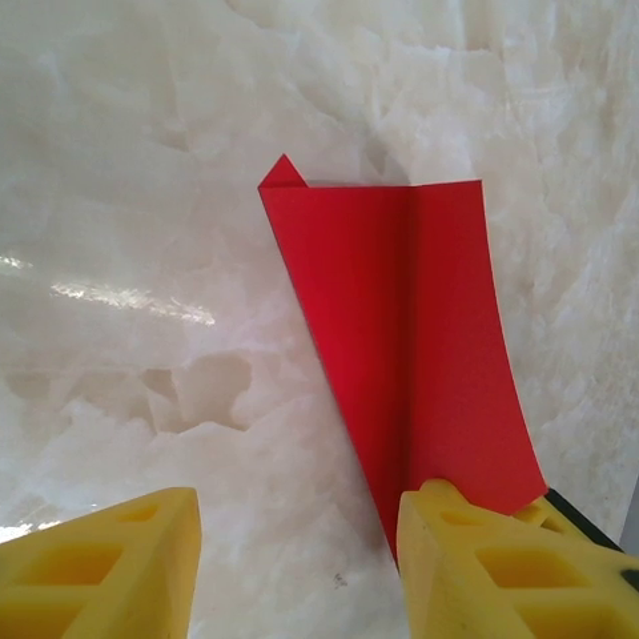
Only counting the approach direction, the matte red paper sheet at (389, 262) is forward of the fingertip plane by 5 inches.
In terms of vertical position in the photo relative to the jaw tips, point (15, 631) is further down.
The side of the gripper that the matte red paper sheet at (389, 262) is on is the right.
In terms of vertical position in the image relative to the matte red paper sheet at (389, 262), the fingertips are further down.
